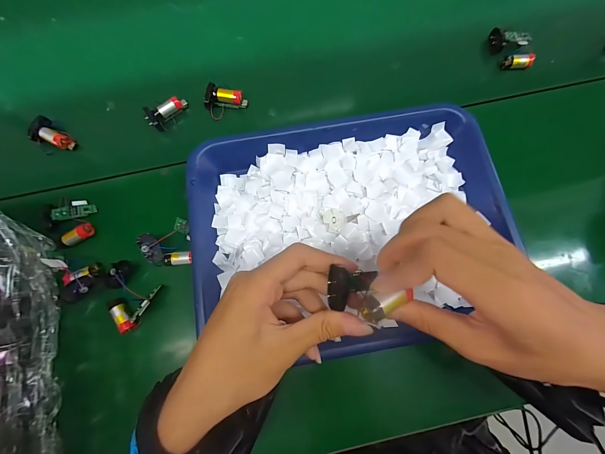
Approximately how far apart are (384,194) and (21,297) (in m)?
0.376

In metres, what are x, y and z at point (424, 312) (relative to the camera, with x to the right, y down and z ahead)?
(0.077, 0.054, 0.172)

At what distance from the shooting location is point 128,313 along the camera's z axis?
0.291 metres

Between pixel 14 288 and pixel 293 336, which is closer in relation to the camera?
pixel 293 336

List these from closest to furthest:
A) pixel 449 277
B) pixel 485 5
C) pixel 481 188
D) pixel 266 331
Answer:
pixel 449 277
pixel 266 331
pixel 481 188
pixel 485 5

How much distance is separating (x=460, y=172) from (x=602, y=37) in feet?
1.019

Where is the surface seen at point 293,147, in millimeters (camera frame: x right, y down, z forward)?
(-11, -94, 323)

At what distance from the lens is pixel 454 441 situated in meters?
0.301

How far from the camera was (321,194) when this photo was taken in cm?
31.7

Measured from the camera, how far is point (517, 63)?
1.205ft

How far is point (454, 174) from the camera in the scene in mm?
328

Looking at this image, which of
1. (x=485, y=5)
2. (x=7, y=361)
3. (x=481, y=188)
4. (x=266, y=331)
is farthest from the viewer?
(x=485, y=5)

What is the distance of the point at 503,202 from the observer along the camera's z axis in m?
0.292

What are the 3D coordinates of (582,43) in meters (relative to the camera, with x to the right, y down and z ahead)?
(0.405, -0.266, 0.398)

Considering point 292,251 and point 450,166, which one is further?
point 450,166

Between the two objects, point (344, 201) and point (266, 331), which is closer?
point (266, 331)

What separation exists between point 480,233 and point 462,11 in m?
0.462

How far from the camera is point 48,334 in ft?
0.918

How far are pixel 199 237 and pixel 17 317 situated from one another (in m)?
0.172

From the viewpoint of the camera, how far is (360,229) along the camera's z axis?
0.987 feet

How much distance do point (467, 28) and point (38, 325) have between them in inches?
27.08

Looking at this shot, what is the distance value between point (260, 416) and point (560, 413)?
0.209 metres

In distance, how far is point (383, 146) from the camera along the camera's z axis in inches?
13.13
